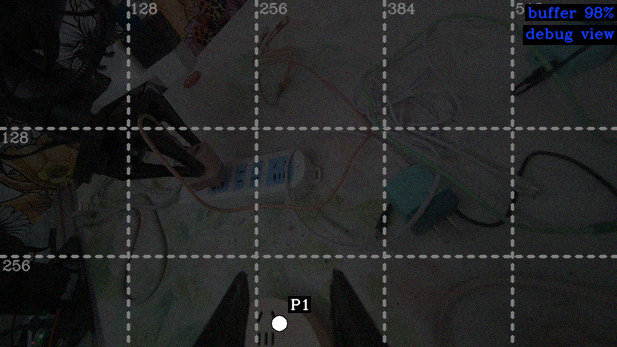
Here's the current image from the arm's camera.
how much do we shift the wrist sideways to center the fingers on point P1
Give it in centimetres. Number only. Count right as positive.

-0.6

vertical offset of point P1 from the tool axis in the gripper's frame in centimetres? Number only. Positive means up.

-12.0

